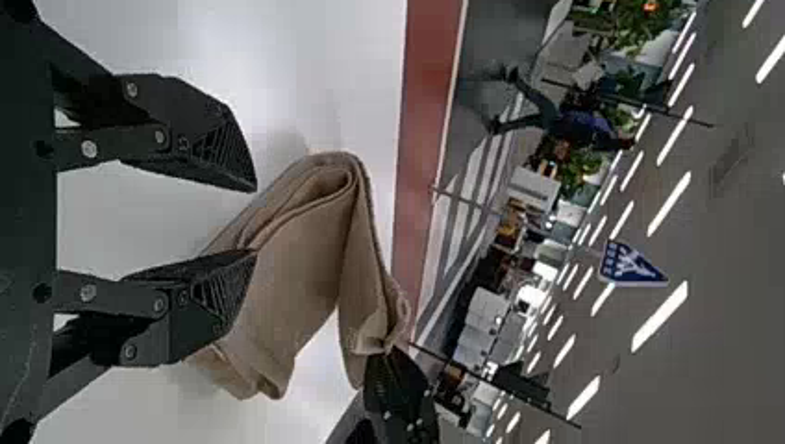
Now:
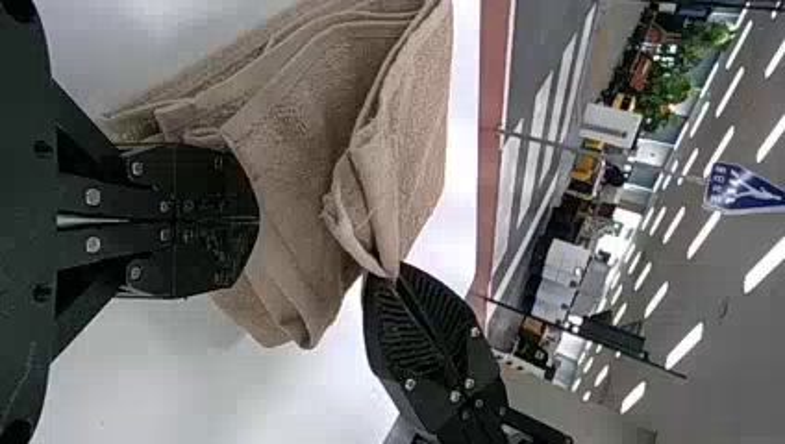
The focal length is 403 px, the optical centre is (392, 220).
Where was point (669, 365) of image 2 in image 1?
[569, 415]
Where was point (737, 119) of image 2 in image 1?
[636, 195]
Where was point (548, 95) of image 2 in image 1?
[481, 158]
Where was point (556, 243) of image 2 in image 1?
[479, 291]
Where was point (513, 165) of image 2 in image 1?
[444, 219]
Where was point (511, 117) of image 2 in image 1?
[445, 175]
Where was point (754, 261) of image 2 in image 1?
[639, 325]
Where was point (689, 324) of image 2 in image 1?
[589, 377]
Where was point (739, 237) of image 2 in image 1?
[630, 303]
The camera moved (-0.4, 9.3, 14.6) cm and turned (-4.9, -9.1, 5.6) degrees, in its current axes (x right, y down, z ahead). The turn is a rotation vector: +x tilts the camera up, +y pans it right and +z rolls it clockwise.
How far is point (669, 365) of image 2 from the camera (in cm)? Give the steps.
Match in image 1: (569, 415)
Lens distortion: small
With the camera's turn undone = (569, 415) rotated by (4.9, 9.1, -5.6) degrees = (662, 367)
Disparity in x = 662 - 669 = -7 px, too small to triangulate
Depth ≈ 593.3 cm
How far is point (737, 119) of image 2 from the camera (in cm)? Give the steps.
Match in image 1: (636, 195)
Lens distortion: small
With the camera's turn undone = (636, 195) rotated by (4.9, 9.1, -5.6) degrees = (731, 124)
Disparity in x = 731 - 737 = -6 px, too small to triangulate
Depth ≈ 729.4 cm
